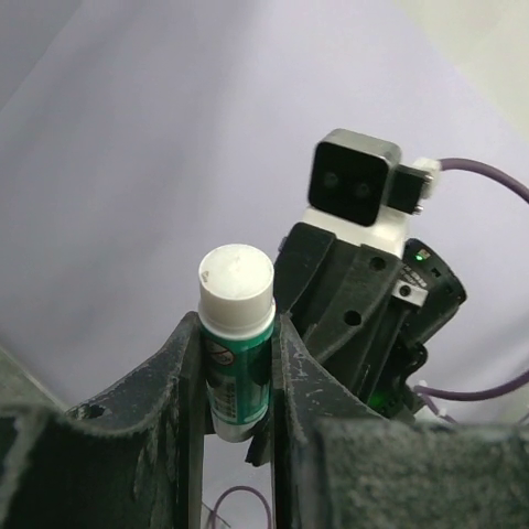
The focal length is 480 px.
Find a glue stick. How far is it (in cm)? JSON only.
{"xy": [236, 269], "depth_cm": 11.1}
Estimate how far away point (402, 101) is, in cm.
77.9
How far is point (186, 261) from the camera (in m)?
0.827
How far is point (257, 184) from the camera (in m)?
0.802
